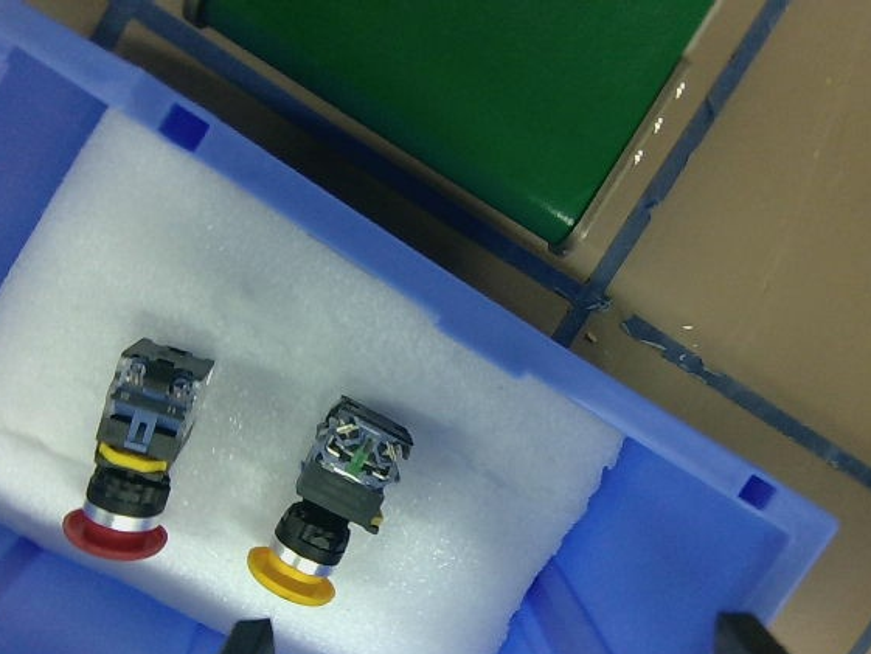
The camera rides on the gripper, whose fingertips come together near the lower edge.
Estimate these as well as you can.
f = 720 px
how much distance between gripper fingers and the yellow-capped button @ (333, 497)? 13.2 centimeters.
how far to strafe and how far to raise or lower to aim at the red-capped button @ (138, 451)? 12.1 centimeters to the left, then 1.8 centimeters up.
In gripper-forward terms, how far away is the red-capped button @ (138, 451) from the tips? 10.5 centimeters.
